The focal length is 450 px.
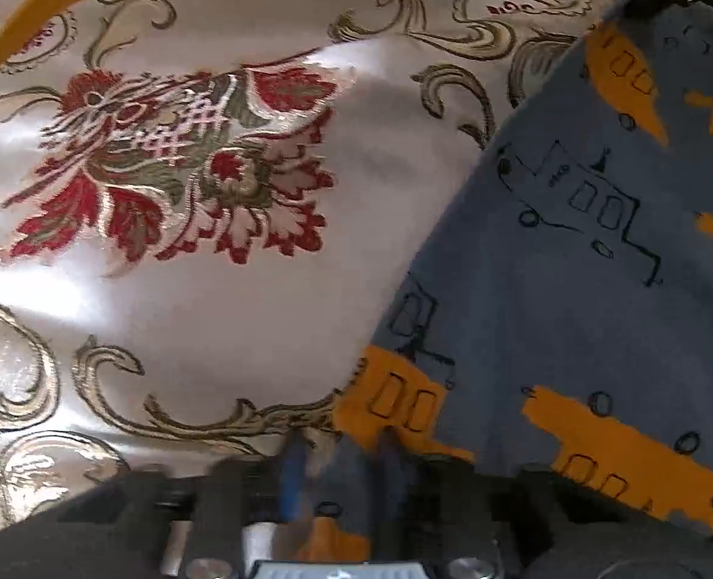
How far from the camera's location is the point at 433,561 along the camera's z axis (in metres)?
0.06

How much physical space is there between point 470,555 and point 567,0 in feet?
0.90

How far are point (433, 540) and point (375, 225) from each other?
13.1 centimetres

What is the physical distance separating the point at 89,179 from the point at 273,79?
0.09 m

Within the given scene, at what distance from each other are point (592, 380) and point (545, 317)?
0.03 meters

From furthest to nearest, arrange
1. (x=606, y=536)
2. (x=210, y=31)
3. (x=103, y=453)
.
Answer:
(x=210, y=31) → (x=103, y=453) → (x=606, y=536)

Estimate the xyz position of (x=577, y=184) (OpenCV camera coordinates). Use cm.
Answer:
(9.9, -4.9, 18.0)

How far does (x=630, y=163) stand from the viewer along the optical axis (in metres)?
0.18

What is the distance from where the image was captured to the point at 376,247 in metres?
0.18

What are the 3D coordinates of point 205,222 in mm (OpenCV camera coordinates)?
(-57, -26, 162)

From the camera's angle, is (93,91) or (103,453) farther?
(93,91)

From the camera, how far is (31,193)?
0.508 ft

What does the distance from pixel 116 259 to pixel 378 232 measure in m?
0.10

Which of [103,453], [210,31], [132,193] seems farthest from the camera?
[210,31]

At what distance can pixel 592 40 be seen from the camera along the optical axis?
0.20 m

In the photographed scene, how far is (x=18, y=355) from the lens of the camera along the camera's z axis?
12.9cm

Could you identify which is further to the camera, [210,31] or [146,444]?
[210,31]

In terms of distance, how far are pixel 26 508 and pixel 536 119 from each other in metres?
0.27

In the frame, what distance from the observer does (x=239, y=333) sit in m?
0.16

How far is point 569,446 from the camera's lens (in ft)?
0.46

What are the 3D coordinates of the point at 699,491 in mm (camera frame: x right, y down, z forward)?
(128, 70, 116)

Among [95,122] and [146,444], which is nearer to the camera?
[146,444]

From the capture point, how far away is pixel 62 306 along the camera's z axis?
0.14 m
